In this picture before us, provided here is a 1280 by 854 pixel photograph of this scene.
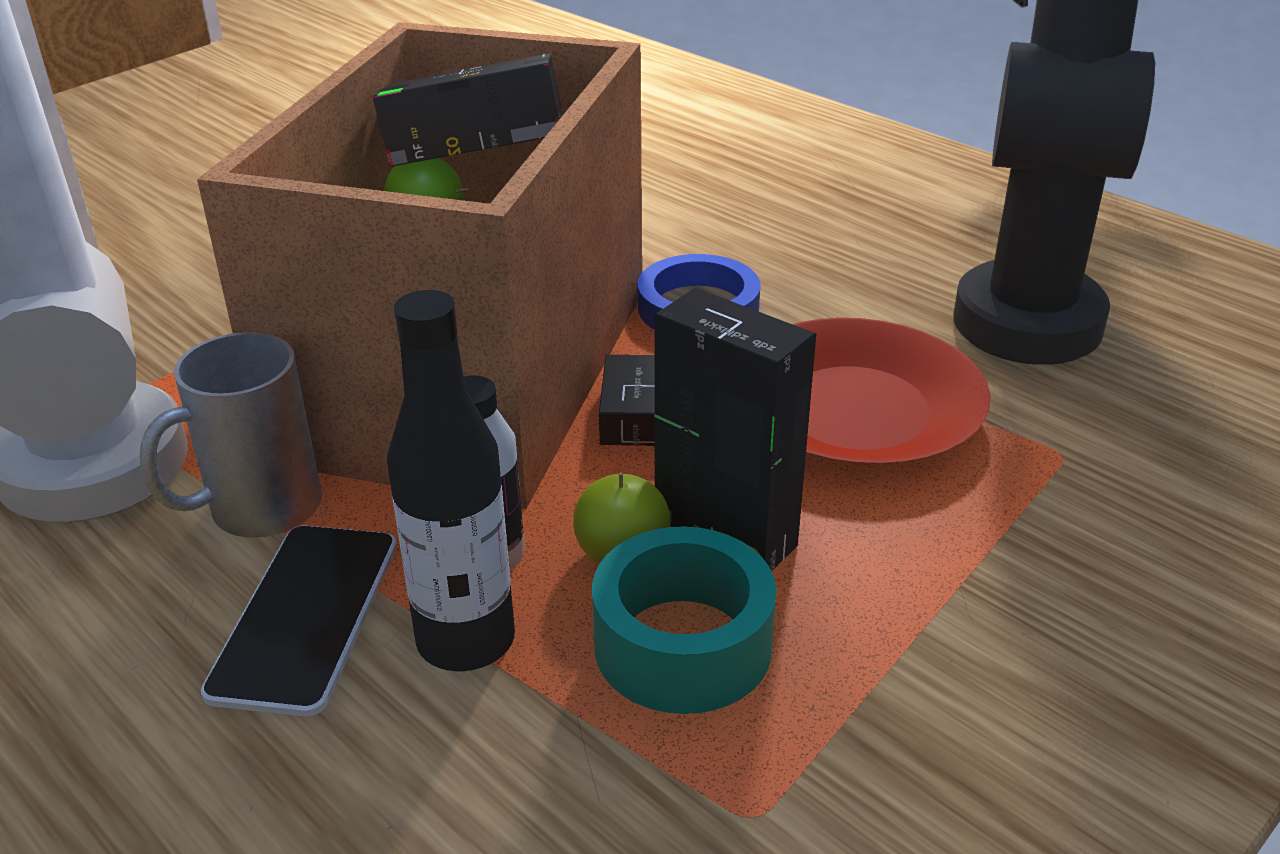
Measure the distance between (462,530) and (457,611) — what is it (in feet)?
0.193

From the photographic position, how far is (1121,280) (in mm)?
1111

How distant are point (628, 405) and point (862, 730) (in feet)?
1.002

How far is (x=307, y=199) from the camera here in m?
0.765

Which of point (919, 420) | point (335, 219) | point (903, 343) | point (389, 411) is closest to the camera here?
point (335, 219)

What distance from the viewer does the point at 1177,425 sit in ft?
3.073

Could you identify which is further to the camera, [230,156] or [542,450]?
[542,450]

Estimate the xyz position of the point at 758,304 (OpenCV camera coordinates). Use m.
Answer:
(0.099, -0.102, 1.060)

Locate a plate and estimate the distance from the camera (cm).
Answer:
(889, 392), 96.7 cm

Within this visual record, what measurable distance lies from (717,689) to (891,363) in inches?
14.84

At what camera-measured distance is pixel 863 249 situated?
3.806ft

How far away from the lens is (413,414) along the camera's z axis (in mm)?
655

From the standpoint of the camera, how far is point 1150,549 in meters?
0.827

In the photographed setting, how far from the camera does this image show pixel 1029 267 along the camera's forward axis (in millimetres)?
982

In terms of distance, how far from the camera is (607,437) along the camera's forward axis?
3.009 feet

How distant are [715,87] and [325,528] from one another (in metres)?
0.849

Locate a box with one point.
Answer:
(468,109)

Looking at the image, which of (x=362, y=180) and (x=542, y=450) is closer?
(x=542, y=450)

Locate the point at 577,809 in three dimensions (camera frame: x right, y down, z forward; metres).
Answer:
(-0.033, 0.201, 0.666)
